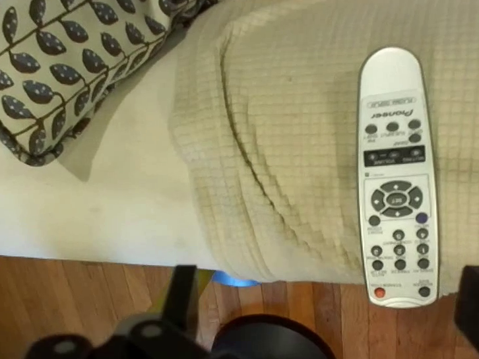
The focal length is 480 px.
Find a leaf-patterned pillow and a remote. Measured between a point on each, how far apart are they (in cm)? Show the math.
Leaf-patterned pillow: at (35, 53), depth ≈ 30.7 cm
Remote: at (398, 211), depth ≈ 29.6 cm
Gap in the image plane ≈ 24.8 cm
Depth gap = 30.7 − 29.6 = 1.1 cm
Straight-line distance = √(gap in the image plane² + depth gap²) = √(24.8² + 1.1²) = 24.8 cm
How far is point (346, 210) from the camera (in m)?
0.327
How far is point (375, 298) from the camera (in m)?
0.327
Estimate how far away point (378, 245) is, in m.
0.311
